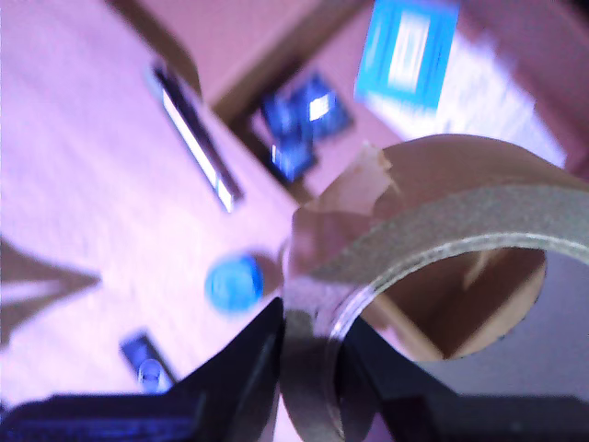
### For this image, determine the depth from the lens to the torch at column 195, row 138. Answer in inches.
Roughly 11.7 in.

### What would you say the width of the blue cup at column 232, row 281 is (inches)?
Around 1.4 in, I'd say.

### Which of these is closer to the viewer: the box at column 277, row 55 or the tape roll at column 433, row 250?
It's the tape roll.

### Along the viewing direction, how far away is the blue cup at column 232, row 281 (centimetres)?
I'd estimate 26.3 cm.

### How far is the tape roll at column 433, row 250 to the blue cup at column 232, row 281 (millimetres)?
I'd say 187 mm.

